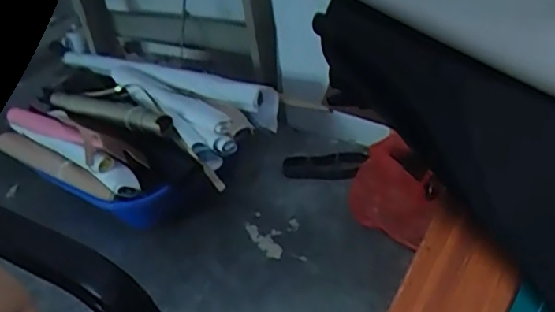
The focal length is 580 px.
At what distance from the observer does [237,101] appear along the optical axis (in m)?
1.514

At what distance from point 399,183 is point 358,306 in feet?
0.938

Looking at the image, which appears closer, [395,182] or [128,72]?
[395,182]

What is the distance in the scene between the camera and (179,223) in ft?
4.339

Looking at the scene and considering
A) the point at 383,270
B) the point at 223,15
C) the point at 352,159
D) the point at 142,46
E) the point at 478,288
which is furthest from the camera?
the point at 142,46

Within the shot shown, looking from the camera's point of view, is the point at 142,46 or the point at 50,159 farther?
the point at 142,46

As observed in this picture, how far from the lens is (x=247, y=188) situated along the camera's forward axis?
1.584 metres

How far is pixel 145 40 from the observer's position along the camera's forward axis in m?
2.209

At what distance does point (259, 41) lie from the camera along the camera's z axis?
69.67 inches

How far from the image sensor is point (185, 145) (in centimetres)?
140.2

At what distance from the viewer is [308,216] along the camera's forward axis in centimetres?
145.2

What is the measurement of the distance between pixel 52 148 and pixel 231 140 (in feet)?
1.403

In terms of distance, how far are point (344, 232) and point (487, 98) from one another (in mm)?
1063

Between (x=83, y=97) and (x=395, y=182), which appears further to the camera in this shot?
(x=83, y=97)

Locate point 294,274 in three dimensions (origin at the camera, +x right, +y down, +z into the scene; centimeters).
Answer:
(3.8, 26.5, 130.4)

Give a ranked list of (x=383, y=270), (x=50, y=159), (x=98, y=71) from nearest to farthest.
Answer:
(x=383, y=270)
(x=50, y=159)
(x=98, y=71)

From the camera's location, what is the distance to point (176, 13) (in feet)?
6.802

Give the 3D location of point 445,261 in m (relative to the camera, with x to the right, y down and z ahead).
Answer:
(0.092, 0.058, 0.321)

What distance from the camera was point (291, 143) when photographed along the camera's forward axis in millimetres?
1606

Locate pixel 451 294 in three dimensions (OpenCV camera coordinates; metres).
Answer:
(0.090, 0.072, 0.302)

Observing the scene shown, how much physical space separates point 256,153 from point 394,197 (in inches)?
17.78

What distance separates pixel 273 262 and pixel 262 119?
37.5cm

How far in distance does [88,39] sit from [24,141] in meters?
0.888
